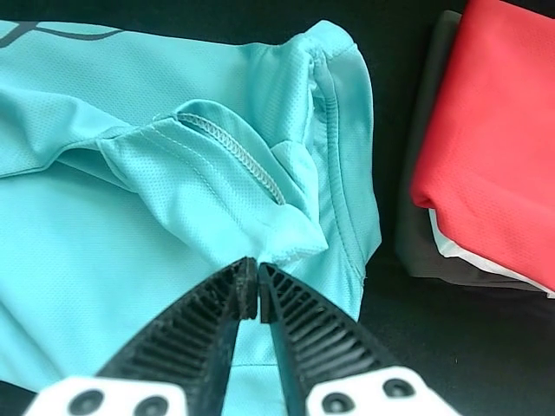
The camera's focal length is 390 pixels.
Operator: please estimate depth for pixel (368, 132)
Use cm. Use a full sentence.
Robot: Along the camera's viewing axis, pixel (368, 132) is 21.4 centimetres out.
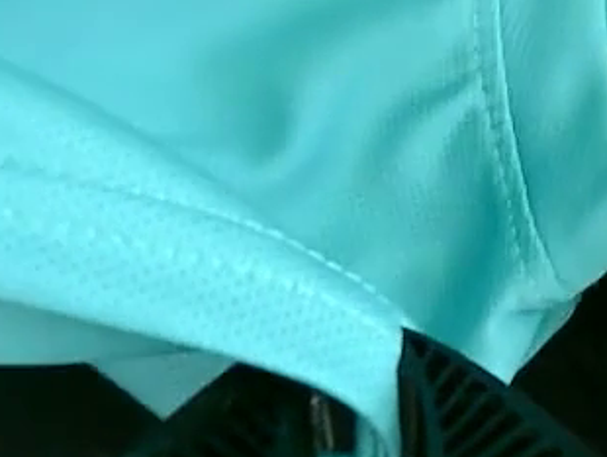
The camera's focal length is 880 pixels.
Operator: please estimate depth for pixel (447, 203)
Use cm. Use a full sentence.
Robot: Along the camera's viewing axis, pixel (447, 203) is 14.8 centimetres out.
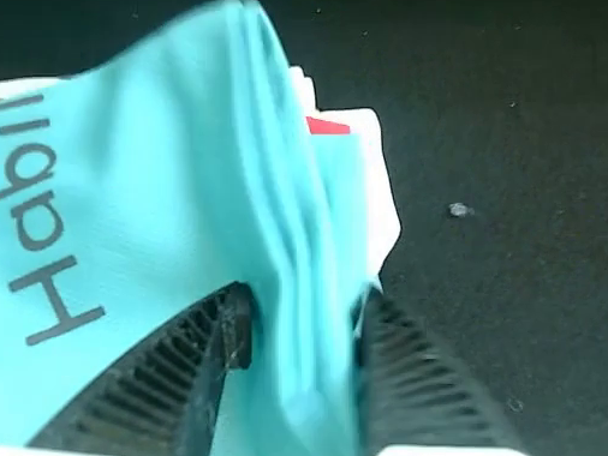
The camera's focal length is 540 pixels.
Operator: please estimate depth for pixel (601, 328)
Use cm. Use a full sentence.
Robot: Along the camera's viewing axis, pixel (601, 328) is 24.3 centimetres out.
